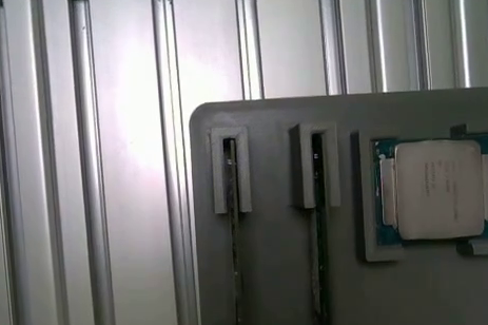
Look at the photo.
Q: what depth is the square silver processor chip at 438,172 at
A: 176 mm
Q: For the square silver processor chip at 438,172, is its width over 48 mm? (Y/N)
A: N
